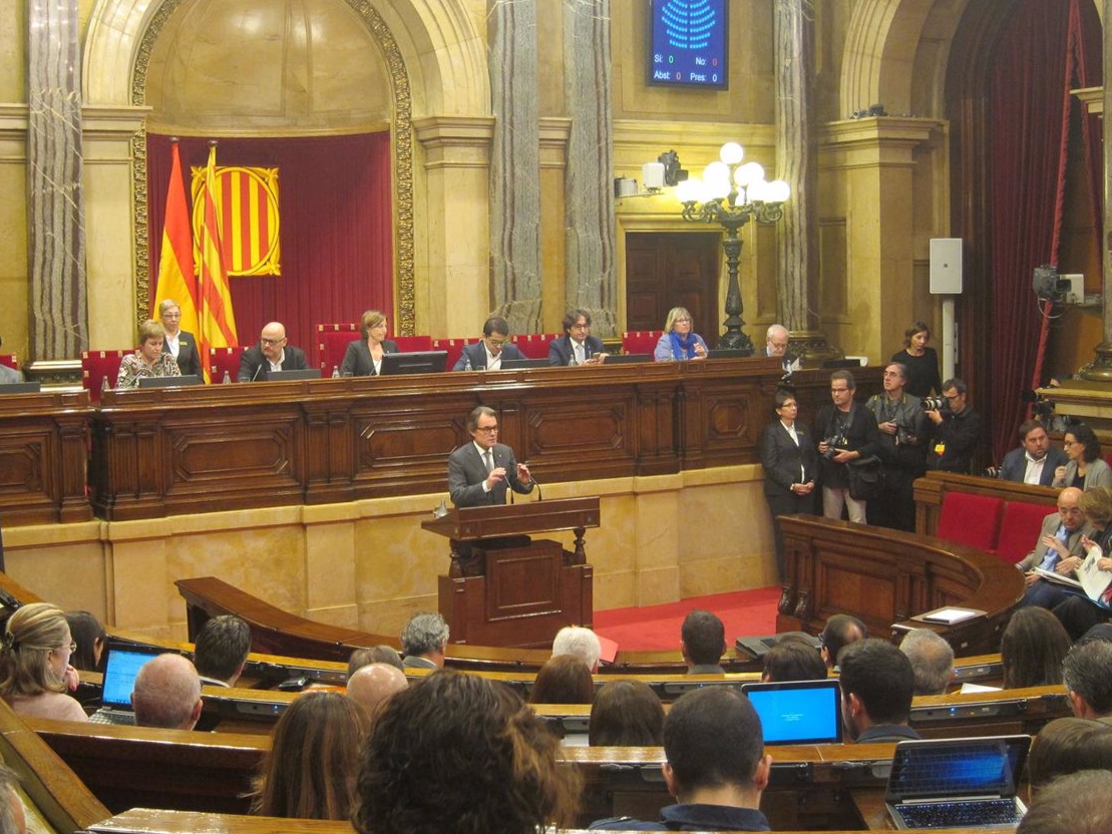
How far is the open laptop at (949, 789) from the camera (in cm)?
320.1
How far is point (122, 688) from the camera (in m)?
4.527
